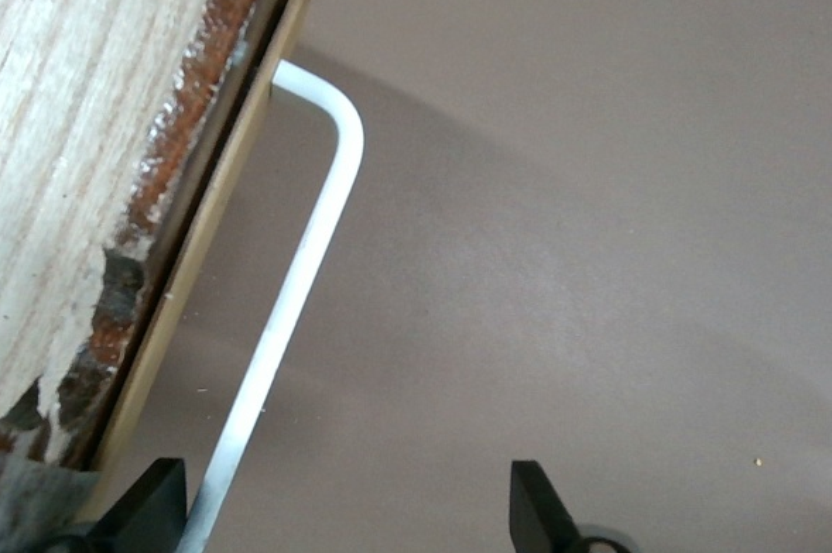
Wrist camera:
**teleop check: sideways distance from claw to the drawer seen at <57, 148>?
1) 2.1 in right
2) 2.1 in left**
2)

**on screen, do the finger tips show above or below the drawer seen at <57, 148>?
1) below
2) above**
1)

